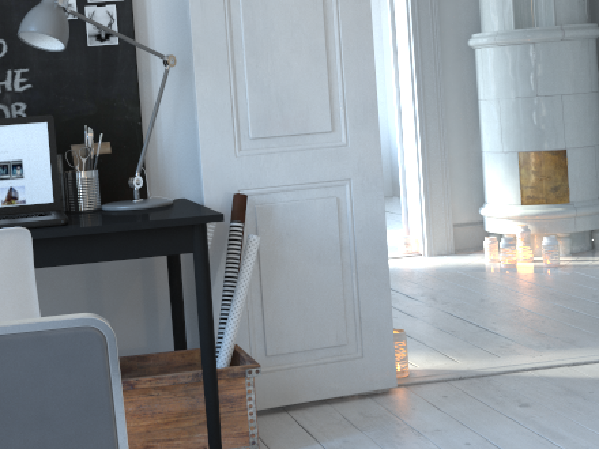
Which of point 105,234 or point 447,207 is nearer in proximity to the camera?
point 105,234

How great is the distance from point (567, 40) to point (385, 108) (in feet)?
15.3

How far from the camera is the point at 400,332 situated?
4491 mm

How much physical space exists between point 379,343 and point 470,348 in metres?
0.80

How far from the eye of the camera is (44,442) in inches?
68.3

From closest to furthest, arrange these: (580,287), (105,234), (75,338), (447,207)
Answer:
(75,338) < (105,234) < (580,287) < (447,207)

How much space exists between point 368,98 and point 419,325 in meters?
1.59

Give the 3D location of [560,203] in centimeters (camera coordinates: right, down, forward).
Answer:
(150, -13, 717)

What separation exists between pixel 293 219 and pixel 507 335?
145cm

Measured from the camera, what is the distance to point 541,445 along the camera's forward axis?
365cm

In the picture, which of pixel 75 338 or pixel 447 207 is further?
pixel 447 207

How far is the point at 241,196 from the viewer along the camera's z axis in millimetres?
3967

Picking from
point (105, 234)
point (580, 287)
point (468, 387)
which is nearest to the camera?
point (105, 234)

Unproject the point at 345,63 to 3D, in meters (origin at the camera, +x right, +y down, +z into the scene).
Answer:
(0.16, -0.56, 4.16)

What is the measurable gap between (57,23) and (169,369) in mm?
1166

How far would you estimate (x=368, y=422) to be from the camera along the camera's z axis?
3.99 m

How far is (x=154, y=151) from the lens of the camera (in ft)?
13.5

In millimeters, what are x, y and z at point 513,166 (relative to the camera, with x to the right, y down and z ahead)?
(1251, -344, 7216)

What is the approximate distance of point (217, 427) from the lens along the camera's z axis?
3491 millimetres

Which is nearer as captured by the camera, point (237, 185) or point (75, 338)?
point (75, 338)

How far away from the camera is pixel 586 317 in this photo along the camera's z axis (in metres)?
5.45

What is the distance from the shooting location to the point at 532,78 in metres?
7.10

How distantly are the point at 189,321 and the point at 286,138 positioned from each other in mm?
720
